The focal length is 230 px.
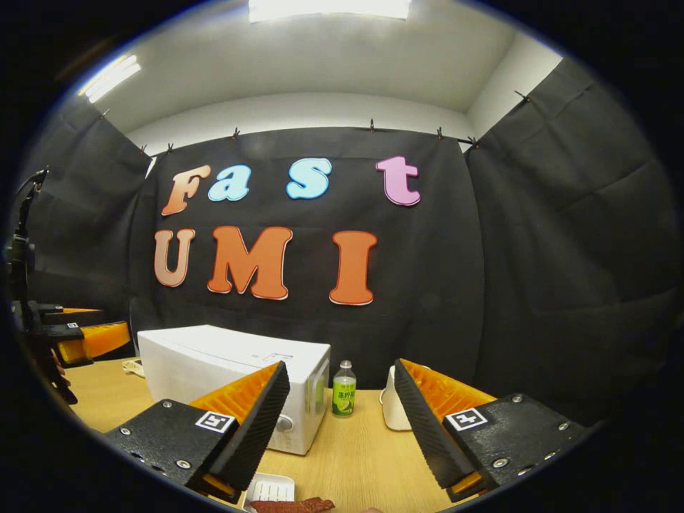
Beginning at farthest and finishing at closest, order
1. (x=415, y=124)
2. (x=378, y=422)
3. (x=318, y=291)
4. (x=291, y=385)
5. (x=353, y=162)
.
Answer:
(x=415, y=124), (x=353, y=162), (x=318, y=291), (x=378, y=422), (x=291, y=385)

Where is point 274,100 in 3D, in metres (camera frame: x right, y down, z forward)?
(-0.628, -1.694, 1.583)

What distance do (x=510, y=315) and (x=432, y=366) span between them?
13.93 inches

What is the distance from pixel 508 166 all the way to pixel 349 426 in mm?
1198

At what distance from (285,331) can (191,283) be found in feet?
1.50

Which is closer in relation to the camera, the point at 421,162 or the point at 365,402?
the point at 365,402

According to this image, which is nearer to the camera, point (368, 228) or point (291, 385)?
point (291, 385)

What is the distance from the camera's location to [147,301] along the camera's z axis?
2.397 ft

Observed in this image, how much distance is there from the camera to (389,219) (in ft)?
2.73

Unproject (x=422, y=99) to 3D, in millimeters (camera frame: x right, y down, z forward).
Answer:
(822, -1809, 1642)

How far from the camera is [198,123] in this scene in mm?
1452

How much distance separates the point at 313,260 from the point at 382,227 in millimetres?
287

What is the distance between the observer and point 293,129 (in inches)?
38.17

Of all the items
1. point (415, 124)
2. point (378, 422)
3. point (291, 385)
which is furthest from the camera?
point (415, 124)

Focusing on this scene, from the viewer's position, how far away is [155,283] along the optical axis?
781 mm

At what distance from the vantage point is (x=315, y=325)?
2.434ft

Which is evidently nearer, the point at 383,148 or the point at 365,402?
the point at 365,402

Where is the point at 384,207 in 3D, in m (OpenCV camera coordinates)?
(0.163, -0.213, 0.843)

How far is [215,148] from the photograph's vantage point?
926 mm

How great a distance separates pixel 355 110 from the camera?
5.197ft

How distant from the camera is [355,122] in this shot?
60.75 inches

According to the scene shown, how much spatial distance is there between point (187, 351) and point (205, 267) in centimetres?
53.9

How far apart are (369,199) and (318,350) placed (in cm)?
63.6
